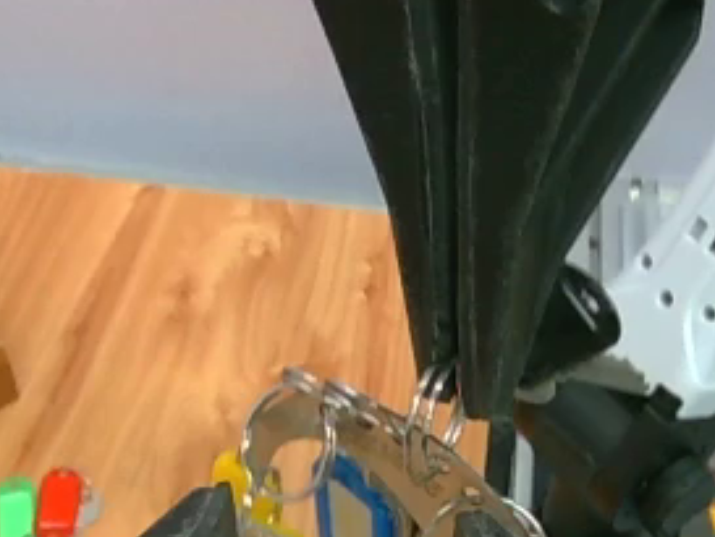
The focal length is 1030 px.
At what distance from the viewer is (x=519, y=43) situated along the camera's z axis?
13.3cm

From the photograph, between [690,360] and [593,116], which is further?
[690,360]

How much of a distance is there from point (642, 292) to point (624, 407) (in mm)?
49

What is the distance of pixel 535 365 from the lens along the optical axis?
7.90 inches

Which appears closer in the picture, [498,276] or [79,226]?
[498,276]

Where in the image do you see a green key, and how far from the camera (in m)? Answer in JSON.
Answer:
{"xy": [14, 514], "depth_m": 0.532}

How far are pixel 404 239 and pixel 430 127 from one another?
1.9 cm

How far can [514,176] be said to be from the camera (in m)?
0.145

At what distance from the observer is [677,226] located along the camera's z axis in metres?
0.415

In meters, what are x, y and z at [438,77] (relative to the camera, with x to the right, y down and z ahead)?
(0.011, -0.026, 0.145)

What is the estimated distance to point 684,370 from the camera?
41.3 cm

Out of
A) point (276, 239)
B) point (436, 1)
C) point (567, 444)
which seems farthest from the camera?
point (276, 239)

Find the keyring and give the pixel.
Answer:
(391, 441)

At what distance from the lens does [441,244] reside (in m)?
0.159

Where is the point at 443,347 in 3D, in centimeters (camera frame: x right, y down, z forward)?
(1.4, 1.3, 16.8)

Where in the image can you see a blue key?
(357, 530)

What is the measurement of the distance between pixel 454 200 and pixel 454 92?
0.055 ft

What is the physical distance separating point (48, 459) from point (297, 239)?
0.231m

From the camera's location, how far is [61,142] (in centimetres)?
81.0

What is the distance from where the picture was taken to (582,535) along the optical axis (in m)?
0.489
